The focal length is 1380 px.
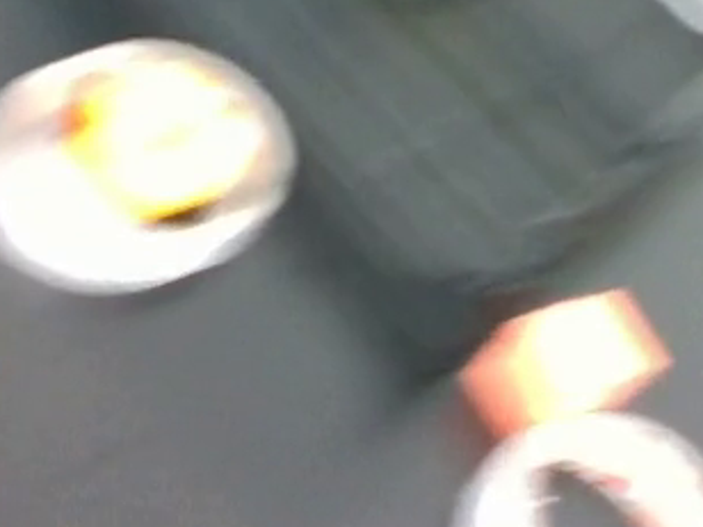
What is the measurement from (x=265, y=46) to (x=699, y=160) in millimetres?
246

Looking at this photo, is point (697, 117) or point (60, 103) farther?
point (697, 117)

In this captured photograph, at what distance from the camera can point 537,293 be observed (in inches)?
22.25

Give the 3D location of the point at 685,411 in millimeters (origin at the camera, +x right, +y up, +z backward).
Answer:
(141, -63, -581)

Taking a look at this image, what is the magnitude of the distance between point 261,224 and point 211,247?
0.110 feet

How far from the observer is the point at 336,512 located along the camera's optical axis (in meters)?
0.477

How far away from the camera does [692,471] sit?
562 millimetres

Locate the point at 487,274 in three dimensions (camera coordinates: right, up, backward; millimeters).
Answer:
(54, -5, -545)

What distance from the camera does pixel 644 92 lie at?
26.67 inches

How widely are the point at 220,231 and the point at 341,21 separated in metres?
0.146

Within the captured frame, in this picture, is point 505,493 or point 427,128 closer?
point 505,493

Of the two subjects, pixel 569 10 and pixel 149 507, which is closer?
pixel 149 507

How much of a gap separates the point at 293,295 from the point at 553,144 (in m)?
0.165

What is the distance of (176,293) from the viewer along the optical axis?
0.500 metres

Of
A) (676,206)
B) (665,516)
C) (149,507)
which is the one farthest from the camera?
(676,206)

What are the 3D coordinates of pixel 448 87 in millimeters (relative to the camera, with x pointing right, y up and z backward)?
(43, 79, -614)

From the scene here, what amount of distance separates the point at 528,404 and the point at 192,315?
0.429 ft

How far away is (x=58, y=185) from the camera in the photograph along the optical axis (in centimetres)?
48.9

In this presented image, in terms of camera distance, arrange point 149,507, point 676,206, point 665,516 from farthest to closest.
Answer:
1. point 676,206
2. point 665,516
3. point 149,507

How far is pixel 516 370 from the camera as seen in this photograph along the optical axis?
52.5 centimetres

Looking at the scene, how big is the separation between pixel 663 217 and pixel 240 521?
28.5cm

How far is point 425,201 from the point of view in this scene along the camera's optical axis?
0.564 m

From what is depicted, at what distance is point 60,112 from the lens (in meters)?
0.503
